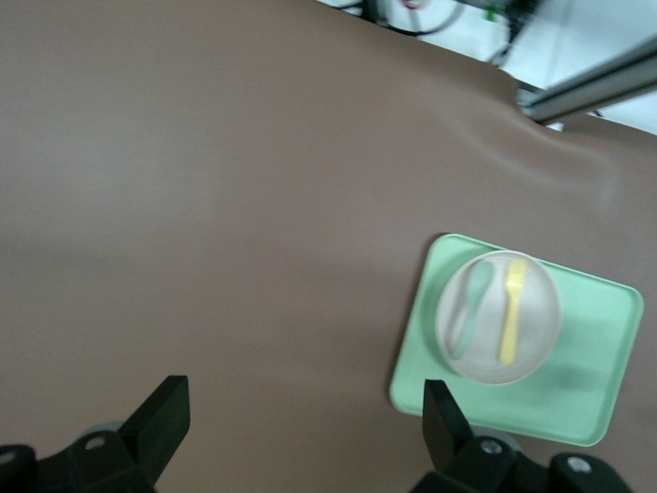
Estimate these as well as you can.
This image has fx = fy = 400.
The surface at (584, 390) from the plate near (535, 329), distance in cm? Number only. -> 15.0
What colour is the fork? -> yellow
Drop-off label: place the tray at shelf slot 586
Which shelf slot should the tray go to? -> slot 586
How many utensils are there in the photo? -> two
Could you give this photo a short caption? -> Dishes and utensils on a tray
